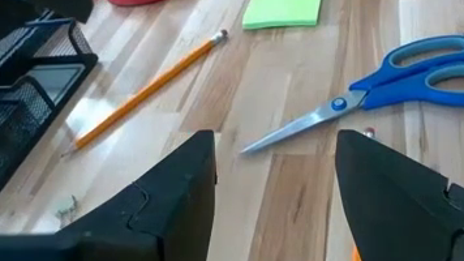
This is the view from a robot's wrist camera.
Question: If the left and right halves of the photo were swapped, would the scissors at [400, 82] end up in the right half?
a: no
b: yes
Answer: a: no

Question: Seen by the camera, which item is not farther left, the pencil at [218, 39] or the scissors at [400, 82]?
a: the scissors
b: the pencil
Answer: a: the scissors

